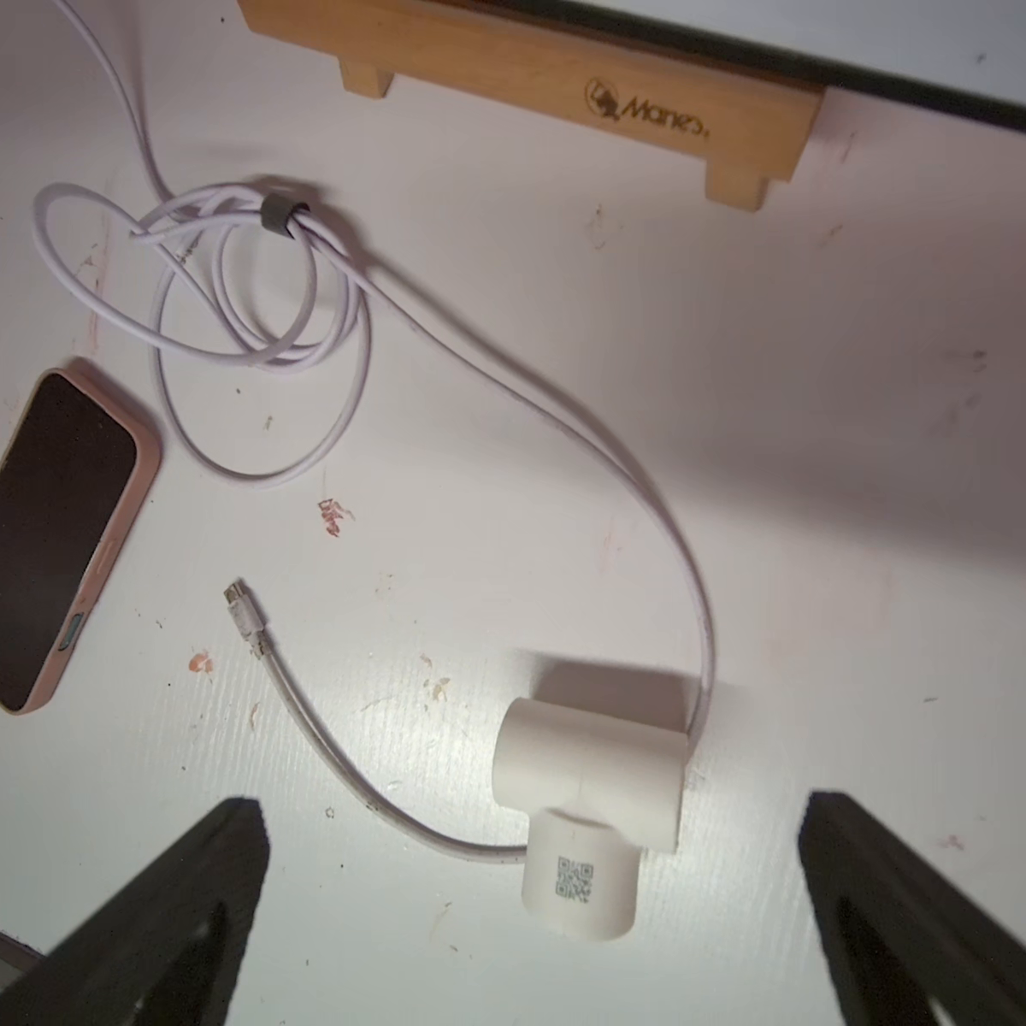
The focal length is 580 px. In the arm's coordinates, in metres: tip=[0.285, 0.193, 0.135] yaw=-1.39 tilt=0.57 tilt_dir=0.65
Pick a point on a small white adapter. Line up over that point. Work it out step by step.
Small white adapter: pixel (589, 771)
Spot straight below the gripper: (620, 661)
Error right in the image ≈ -0.007 m
Error up in the image ≈ -0.026 m
Image right, in the arm's axes = (cos(yaw), sin(yaw)) = (cos(-1.39), sin(-1.39)) = (0.180, -0.984)
Image up, in the arm's axes = (-sin(yaw), cos(yaw)) = (0.984, 0.180)
Move = error right × image right + error up × image up = -0.007 × (0.180, -0.984) + (-0.026) × (0.984, 0.180) = (-0.027, 0.002) m
New position = tip + move = (0.285, 0.193) + (-0.027, 0.002) = (0.258, 0.195) m
Distance to move = √((-0.027)² + 0.002²) = 0.027 m
Lined up before moving (within 0.02 m)? 0.027 ≥ 0.02, so no
